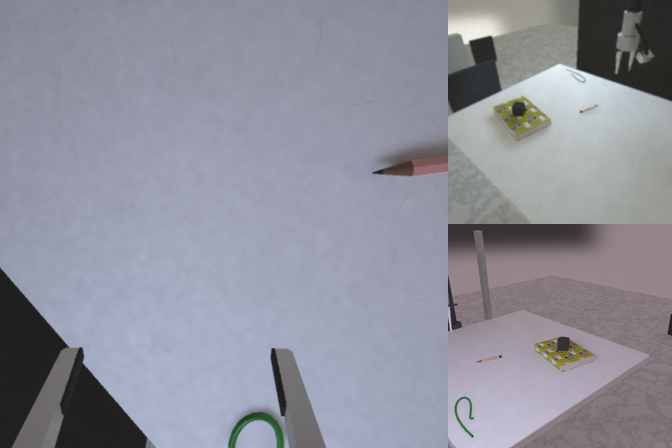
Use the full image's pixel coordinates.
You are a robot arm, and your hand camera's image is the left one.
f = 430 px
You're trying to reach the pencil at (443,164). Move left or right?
right
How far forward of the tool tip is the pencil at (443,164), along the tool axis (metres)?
0.134m
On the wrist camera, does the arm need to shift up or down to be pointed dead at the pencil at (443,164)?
up
